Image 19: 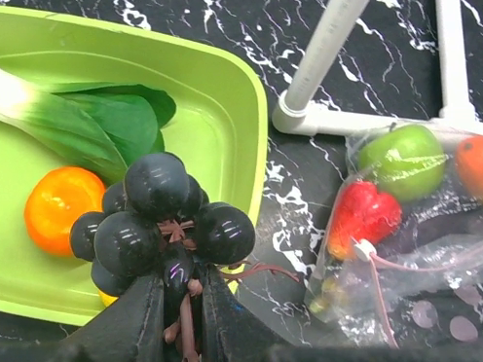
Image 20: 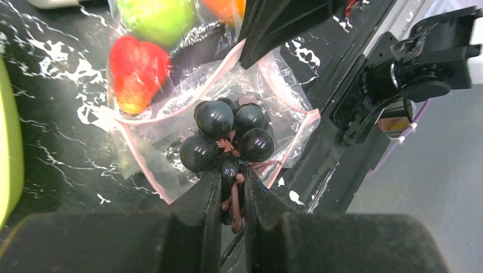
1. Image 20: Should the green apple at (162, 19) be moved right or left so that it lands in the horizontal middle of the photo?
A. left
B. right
B
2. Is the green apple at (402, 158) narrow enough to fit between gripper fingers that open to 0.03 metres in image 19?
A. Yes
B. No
B
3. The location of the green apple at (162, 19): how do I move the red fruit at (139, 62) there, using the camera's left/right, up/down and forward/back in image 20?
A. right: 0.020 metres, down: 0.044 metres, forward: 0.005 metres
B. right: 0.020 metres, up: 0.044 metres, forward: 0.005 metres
B
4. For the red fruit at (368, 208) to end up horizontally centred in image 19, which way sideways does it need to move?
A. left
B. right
A
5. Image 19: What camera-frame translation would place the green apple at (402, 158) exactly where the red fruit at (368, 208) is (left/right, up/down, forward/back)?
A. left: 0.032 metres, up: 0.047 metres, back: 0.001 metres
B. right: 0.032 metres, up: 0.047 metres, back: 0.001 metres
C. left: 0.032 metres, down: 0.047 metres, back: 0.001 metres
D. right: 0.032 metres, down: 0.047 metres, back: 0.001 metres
C
